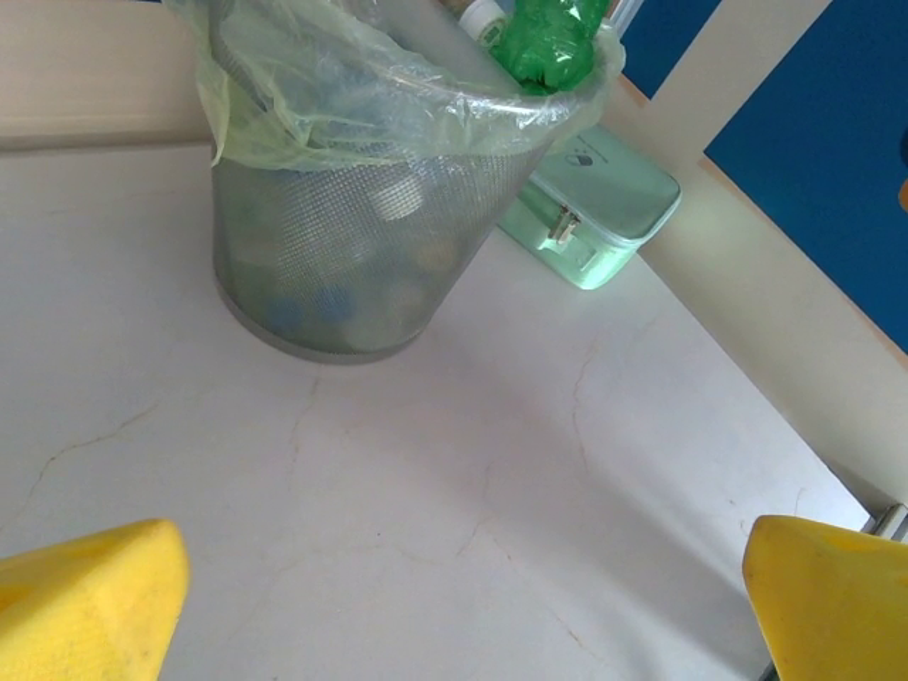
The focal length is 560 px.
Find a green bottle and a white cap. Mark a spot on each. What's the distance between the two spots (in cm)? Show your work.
Green bottle: pixel (546, 48), depth ≈ 35.0 cm
White cap: pixel (484, 20), depth ≈ 36.4 cm
Offset in the image plane ≈ 4.7 cm
Depth offset = 36.4 - 35.0 = 1.4 cm
Distance = √(offset in the image plane² + depth offset²) = √(4.7² + 1.4²) = 4.9 cm
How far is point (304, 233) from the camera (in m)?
0.363
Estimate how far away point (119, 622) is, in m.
0.078
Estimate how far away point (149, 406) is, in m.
0.407
